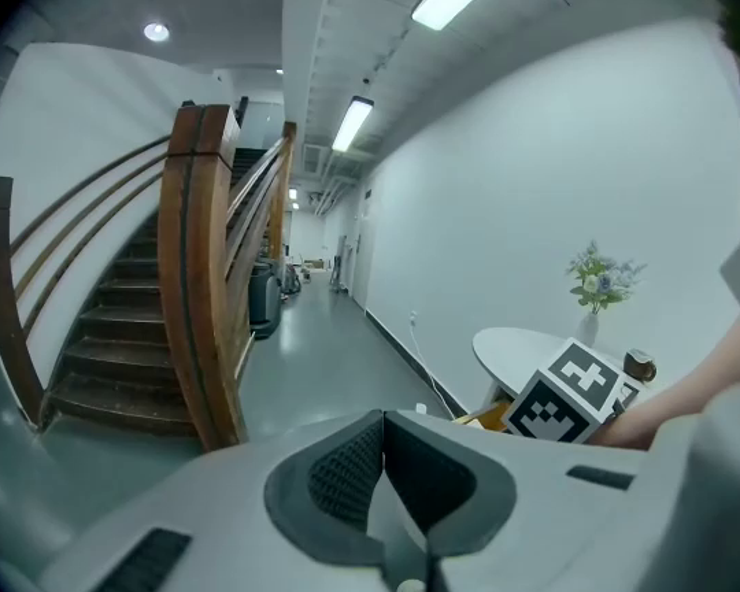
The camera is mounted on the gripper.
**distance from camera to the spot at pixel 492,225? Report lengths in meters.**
0.982 meters.

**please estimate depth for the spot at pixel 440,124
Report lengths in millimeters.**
1406 millimeters.

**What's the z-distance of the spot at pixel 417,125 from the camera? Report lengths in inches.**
68.8 inches.

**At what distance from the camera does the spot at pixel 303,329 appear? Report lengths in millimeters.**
2123 millimeters.

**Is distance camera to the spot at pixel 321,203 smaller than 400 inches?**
Yes.

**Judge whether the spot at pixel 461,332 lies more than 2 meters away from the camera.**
No.

